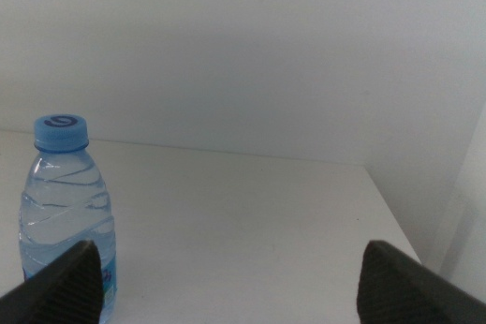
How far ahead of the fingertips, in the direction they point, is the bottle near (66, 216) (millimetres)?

For the fingertips to be even with the bottle near (66, 216), the arm must advance 144 mm.

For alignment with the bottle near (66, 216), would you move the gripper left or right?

To grasp the bottle near (66, 216), the jaws have to slide left.

